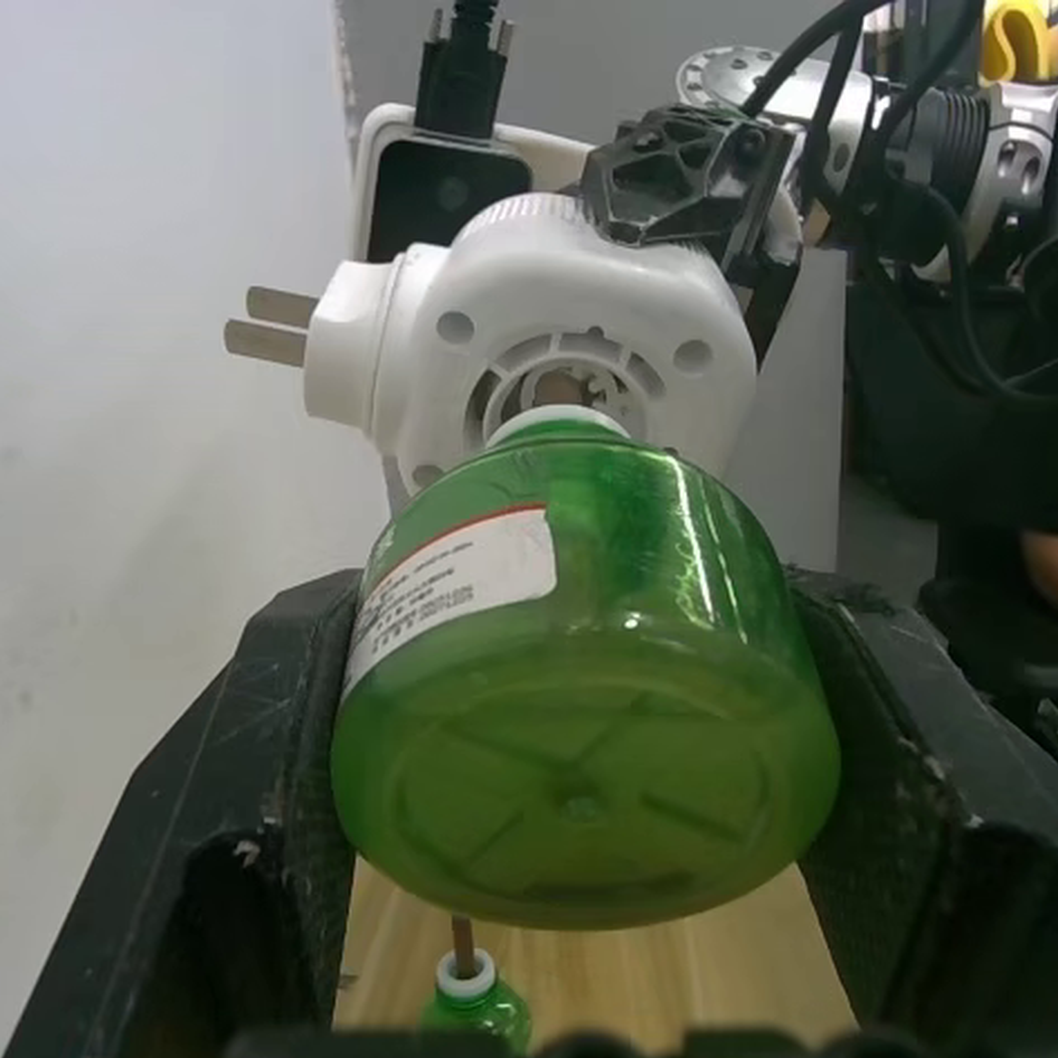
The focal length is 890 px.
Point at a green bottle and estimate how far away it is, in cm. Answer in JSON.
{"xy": [584, 737], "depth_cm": 6.7}
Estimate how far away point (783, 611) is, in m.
0.074
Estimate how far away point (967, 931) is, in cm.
6.1
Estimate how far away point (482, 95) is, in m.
0.225
